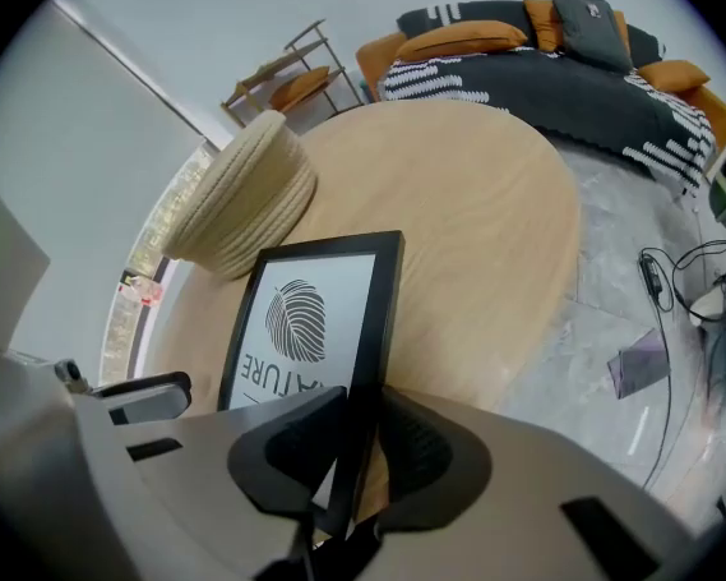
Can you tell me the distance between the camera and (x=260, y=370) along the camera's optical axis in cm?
13.6

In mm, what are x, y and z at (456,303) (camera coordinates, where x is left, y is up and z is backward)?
(-54, -7, -106)

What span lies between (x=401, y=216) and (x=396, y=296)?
69mm

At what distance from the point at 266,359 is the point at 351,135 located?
323 mm

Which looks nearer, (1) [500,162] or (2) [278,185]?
(1) [500,162]

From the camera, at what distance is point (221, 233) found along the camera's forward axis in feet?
0.555

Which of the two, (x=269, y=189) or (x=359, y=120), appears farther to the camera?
(x=359, y=120)

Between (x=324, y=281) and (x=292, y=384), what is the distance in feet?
0.256

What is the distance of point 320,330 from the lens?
0.129 meters

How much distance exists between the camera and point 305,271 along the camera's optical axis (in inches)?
5.80

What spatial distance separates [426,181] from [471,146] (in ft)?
0.226

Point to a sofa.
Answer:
(550, 65)

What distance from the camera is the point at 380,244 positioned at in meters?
0.135

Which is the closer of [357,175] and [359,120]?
[357,175]

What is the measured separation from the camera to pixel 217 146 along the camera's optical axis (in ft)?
3.178

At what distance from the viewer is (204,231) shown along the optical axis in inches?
6.12

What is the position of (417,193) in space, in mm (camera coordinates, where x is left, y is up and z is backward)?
(-47, 82, -151)

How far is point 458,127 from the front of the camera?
0.554 feet
